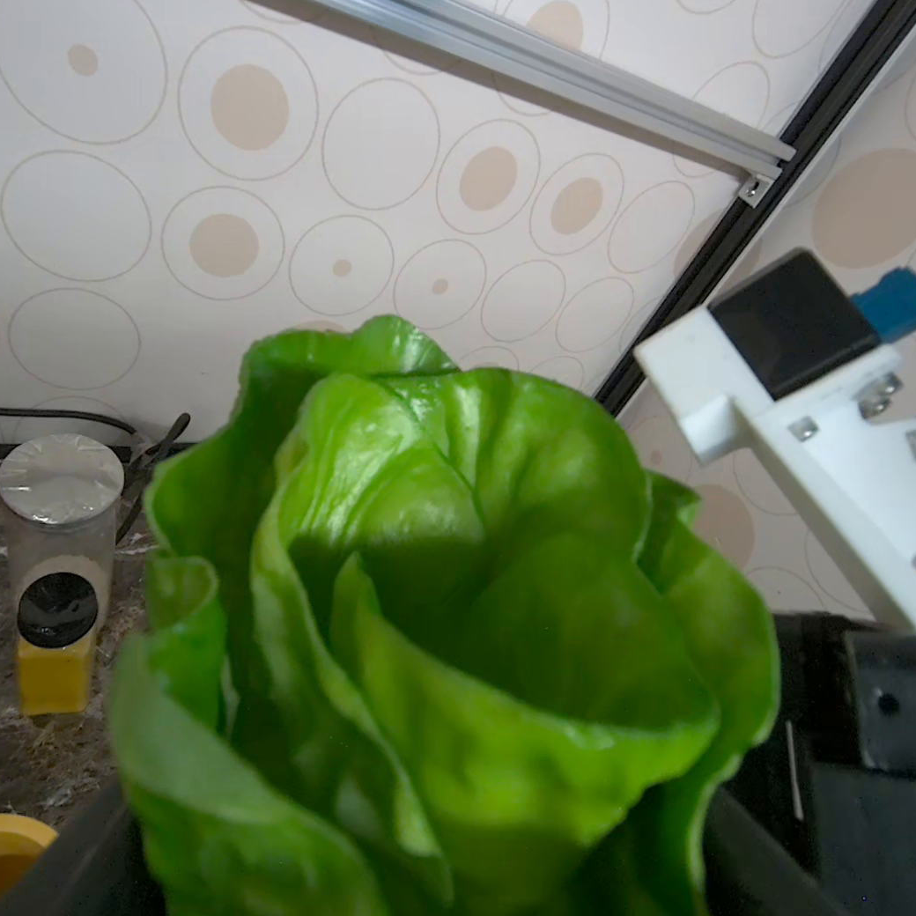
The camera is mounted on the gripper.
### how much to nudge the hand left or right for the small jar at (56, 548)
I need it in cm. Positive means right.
-21.6

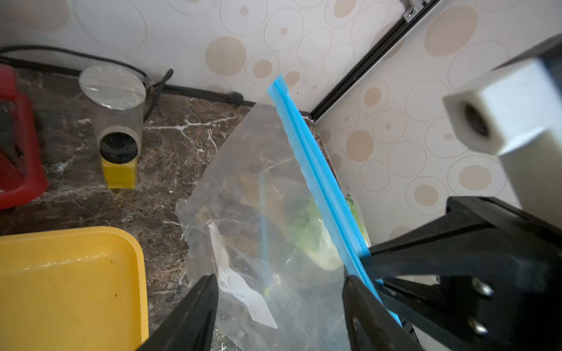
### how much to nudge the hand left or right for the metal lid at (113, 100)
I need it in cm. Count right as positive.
-21.3

